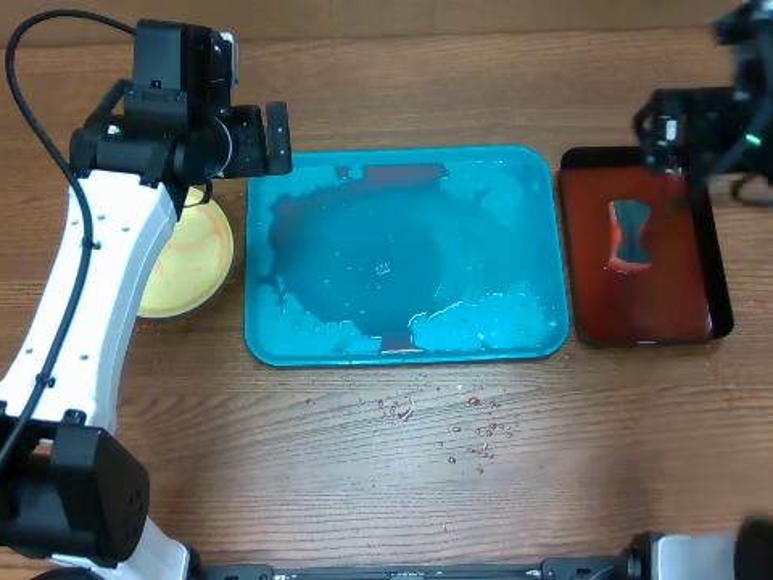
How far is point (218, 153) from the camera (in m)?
0.64
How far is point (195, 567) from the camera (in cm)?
71.0
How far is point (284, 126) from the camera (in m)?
0.70
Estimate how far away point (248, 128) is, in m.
0.69
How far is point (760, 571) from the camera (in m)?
0.46
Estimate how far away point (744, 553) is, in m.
0.48
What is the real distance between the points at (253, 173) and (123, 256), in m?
0.24
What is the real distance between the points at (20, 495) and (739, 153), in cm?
55.6
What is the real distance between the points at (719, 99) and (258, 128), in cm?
38.7
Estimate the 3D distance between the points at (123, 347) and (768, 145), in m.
0.47
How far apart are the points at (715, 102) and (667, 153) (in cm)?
5.0
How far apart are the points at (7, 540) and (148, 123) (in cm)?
29.3
